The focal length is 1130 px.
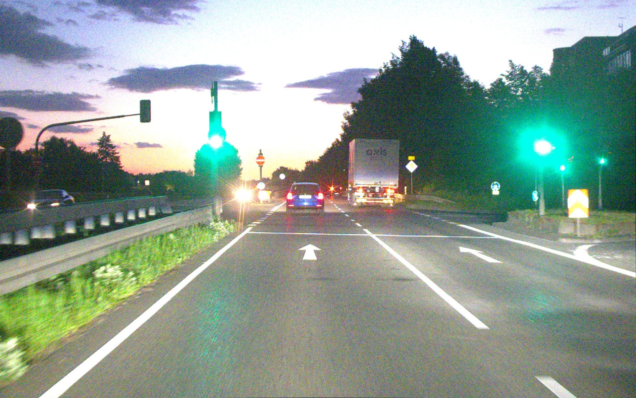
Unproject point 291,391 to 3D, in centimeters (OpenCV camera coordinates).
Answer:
(-18, 141, 820)

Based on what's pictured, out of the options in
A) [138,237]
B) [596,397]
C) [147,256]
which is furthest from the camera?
[138,237]

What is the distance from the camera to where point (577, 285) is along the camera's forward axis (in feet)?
55.9

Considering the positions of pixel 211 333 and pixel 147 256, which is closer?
pixel 211 333

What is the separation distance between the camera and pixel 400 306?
549 inches

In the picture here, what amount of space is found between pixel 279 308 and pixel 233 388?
488 centimetres

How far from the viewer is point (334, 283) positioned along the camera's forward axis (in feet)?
54.6

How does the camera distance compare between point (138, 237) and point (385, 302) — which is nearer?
point (385, 302)

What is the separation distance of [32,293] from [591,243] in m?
19.7

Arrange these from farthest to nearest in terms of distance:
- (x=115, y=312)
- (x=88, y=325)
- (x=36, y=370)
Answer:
(x=115, y=312)
(x=88, y=325)
(x=36, y=370)

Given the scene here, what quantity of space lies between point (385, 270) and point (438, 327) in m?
7.29

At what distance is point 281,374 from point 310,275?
8.99 metres

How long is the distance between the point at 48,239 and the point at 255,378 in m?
6.02

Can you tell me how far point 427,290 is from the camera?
1581 centimetres

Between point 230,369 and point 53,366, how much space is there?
55.8 inches

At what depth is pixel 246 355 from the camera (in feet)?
32.5

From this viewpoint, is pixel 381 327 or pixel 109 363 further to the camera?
pixel 381 327

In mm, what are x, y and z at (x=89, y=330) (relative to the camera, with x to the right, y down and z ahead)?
(-2216, 1314, 11111)

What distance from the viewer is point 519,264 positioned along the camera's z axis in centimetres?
2080

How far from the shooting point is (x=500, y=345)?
10.7 metres

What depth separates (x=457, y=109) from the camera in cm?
7349

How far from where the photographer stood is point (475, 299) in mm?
14684

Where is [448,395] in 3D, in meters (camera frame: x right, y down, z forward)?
(0.95, 1.43, 8.15)
